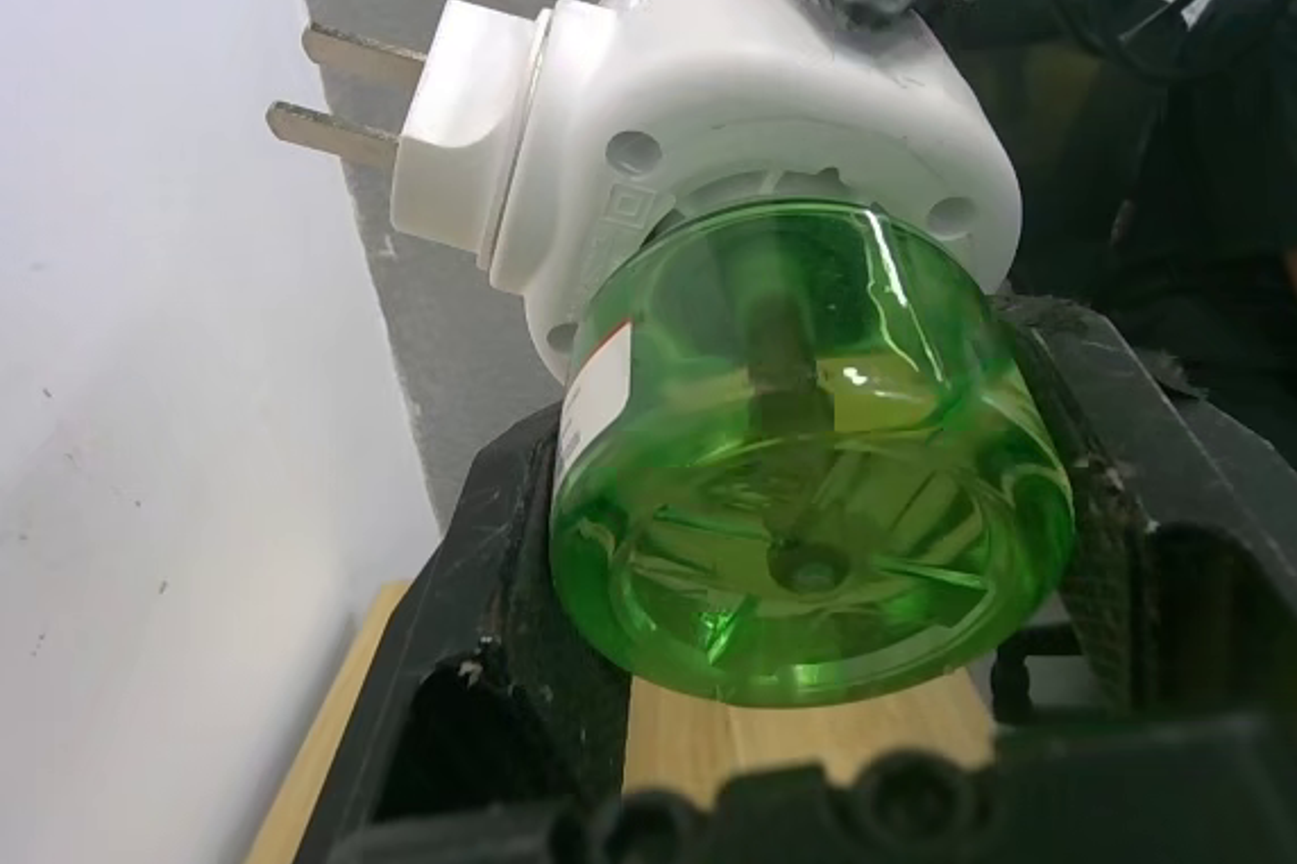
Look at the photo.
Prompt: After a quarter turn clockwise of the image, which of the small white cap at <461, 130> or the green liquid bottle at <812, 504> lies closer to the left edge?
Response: The green liquid bottle

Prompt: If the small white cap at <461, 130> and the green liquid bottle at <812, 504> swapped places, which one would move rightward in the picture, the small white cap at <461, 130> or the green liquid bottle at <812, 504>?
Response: The small white cap

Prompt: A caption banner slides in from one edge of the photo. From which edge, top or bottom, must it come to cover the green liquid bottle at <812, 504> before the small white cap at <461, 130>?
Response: Bottom

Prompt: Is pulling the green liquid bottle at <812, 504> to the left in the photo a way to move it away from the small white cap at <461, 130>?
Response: No

